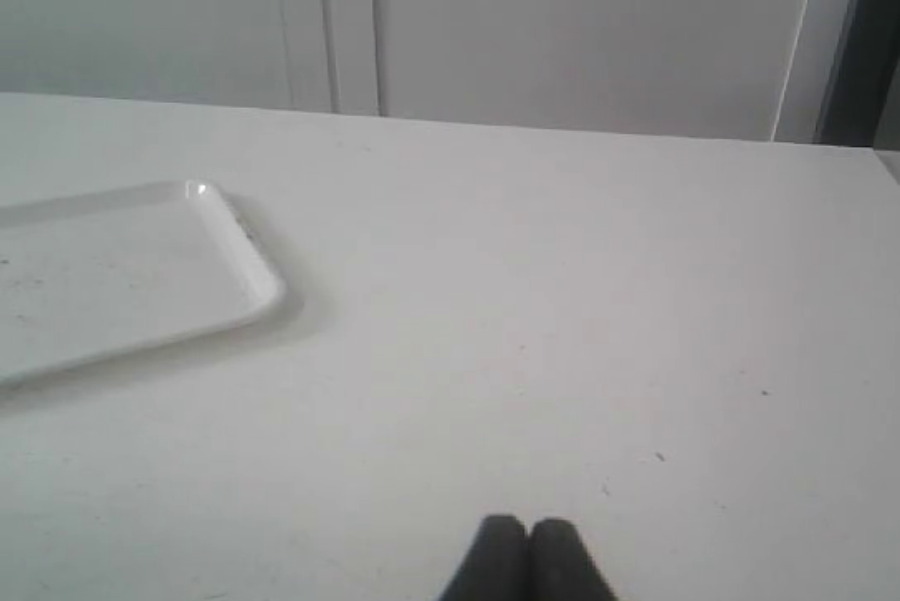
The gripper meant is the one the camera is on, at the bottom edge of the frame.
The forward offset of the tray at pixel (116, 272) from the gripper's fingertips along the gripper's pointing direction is thirty-six centimetres.
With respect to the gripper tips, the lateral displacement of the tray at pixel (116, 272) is twenty-three centimetres left.
